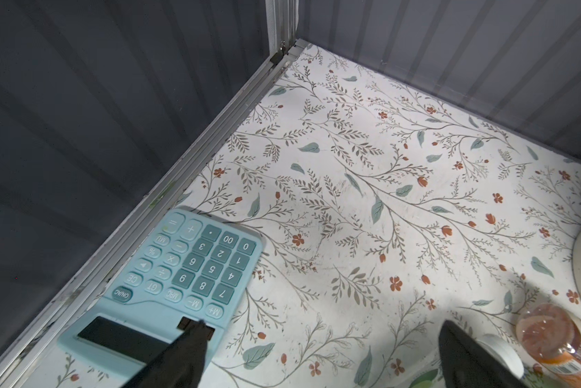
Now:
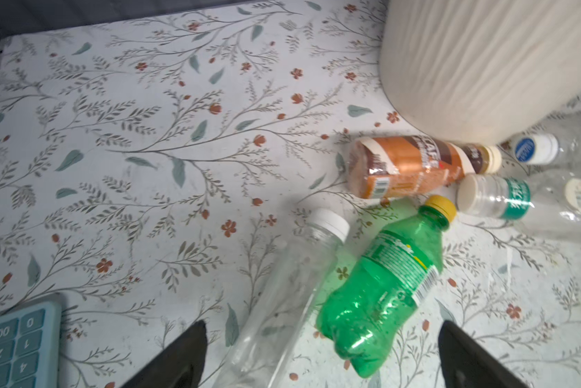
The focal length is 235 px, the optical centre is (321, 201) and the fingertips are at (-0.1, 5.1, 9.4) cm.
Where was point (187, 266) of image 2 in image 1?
[353, 288]
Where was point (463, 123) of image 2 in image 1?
out of view
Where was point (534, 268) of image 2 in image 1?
out of view
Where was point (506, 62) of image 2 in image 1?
out of view
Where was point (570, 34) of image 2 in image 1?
out of view
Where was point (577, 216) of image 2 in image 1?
out of view
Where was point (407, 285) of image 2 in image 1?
out of view
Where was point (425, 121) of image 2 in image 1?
out of view
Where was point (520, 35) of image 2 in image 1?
out of view
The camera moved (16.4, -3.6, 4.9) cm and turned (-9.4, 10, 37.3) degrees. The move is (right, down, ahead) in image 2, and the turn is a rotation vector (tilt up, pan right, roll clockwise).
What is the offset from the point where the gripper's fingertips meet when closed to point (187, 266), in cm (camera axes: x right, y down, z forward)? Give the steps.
Same point in image 1: (353, 288)
Lens distortion: small
With the camera's turn undone = (353, 288) rotated by (9.4, -10, -37.3) degrees = (346, 225)
Disparity in x = 346 - 187 = 159 px
Pixels from centre = 346 - 321 = 25 px
Depth = (focal length × move right - pixels from centre × move ahead) / disparity = (235 × 16.4 - 25 × 4.9) / 159 = (3854 - 122.5) / 159 = 3731.5 / 159 = 23.5 cm
Right of the camera ≈ -13.5 cm
Down from the camera ≈ 6.1 cm
Offset = (right, down, depth) - fingertips = (-13.5, 6.1, 23.5) - (-0.1, 5.1, 9.4) = (-13.4, 1.0, 14.1) cm
Between the fingers? no
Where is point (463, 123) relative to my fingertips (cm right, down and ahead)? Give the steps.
Same point in image 1: out of view, so can't triangulate
Depth by eye ≈ 25.2 cm
Right of the camera ≈ 15.2 cm
Down from the camera ≈ -7.8 cm
Offset = (right, down, depth) - fingertips = (15.2, -7.8, 25.2) - (-0.1, 5.1, 9.4) = (15.3, -12.9, 15.8) cm
Between the fingers? no
